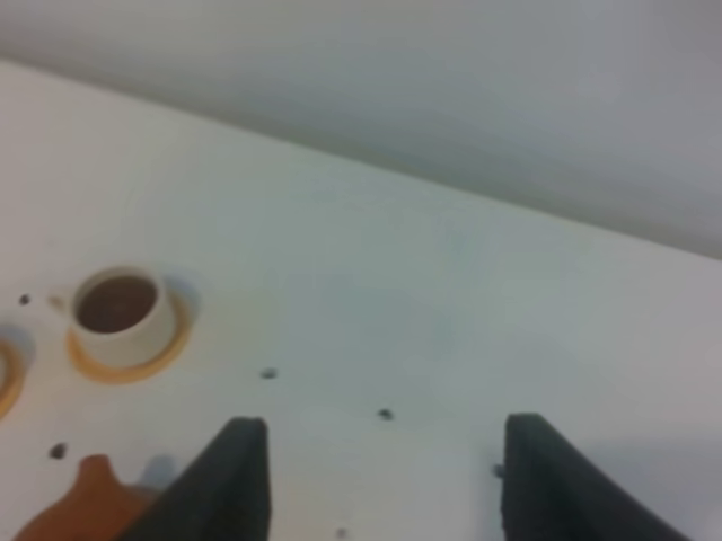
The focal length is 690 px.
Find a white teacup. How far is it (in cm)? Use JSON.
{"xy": [121, 340], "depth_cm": 39.0}
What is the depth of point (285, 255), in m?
0.468
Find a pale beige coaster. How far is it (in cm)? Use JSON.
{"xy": [11, 389], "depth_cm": 40.4}
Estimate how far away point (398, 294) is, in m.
0.450
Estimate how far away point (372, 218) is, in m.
0.489
